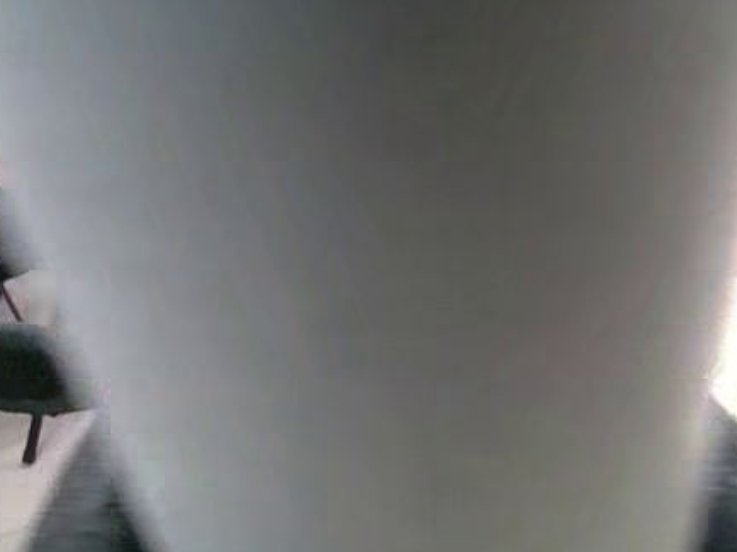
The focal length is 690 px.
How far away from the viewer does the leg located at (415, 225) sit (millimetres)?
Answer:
Roughly 46 millimetres from the viewpoint.
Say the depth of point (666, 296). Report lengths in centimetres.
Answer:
Estimated at 5.1 centimetres.
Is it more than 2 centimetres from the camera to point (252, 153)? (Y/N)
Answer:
Y
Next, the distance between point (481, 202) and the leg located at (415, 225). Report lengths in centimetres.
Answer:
It comes to 0.5 centimetres.
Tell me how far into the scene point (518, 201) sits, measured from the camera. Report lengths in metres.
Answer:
It's roughly 0.045 metres from the lens.
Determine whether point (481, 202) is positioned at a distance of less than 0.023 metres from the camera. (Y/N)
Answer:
N
